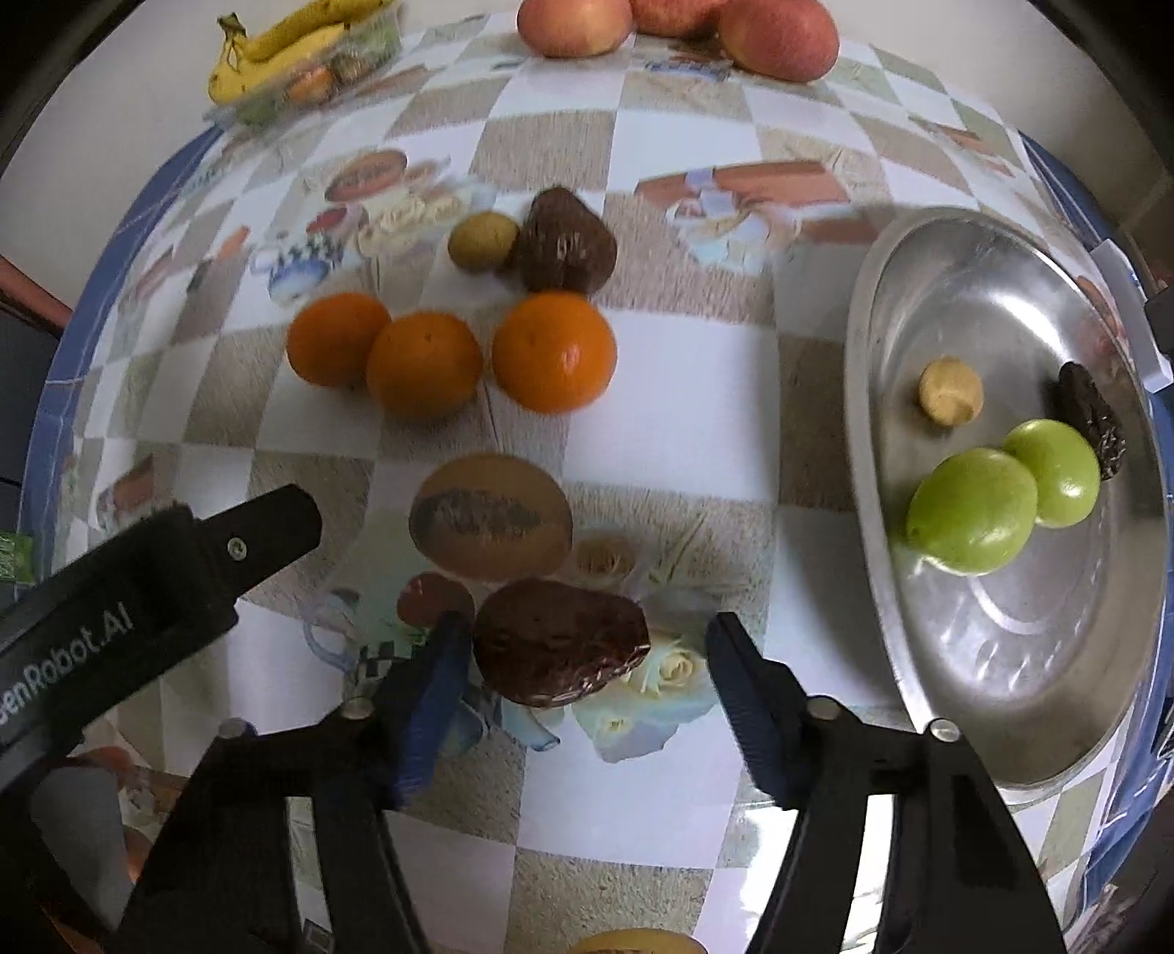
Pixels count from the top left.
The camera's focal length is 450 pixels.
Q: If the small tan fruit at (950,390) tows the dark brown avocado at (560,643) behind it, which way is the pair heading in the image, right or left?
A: right
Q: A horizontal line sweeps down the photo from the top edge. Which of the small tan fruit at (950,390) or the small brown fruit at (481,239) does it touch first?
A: the small brown fruit
